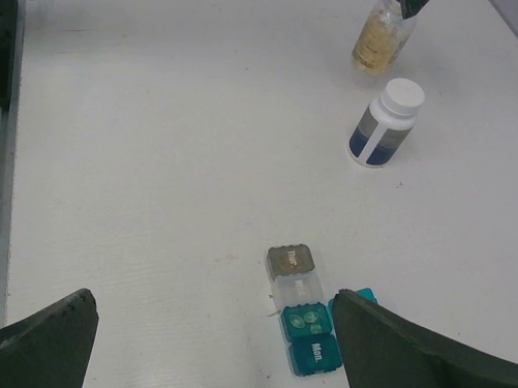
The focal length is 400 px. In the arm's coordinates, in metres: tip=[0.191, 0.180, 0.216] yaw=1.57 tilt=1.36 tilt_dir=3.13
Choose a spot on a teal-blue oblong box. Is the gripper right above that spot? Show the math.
Teal-blue oblong box: pixel (304, 321)
Spot straight below the gripper: (195, 387)
Gap right in the image: about 0.090 m
Gap up in the image: about 0.052 m
Image right, in the arm's axes = (cos(yaw), sin(yaw)) = (cos(1.57), sin(1.57)) = (0.001, 1.000)
Image up, in the arm's axes = (-sin(yaw), cos(yaw)) = (-1.000, 0.001)
Move = gap right * image right + gap up * image up = 0.090 * (0.001, 1.000) + 0.052 * (-1.000, 0.001) = (-0.052, 0.090) m
Target = tip + move = (0.191, 0.180) + (-0.052, 0.090) = (0.139, 0.270) m
Distance to move = sqrt((-0.052)^2 + 0.090^2) = 0.104 m
Lined up (within 0.02 m)? 0.104 >= 0.02, so no
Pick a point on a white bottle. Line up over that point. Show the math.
White bottle: pixel (387, 123)
Spot straight below the gripper: (195, 387)
Gap right in the image: about 0.180 m
Gap up in the image: about 0.244 m
Image right, in the arm's axes = (cos(yaw), sin(yaw)) = (cos(1.57), sin(1.57)) = (0.001, 1.000)
Image up, in the arm's axes = (-sin(yaw), cos(yaw)) = (-1.000, 0.001)
Move = gap right * image right + gap up * image up = 0.180 * (0.001, 1.000) + 0.244 * (-1.000, 0.001) = (-0.244, 0.180) m
Target = tip + move = (0.191, 0.180) + (-0.244, 0.180) = (-0.053, 0.360) m
Distance to move = sqrt((-0.244)^2 + 0.180^2) = 0.303 m
Lined up already (within 0.02 m)? 0.303 >= 0.02, so no
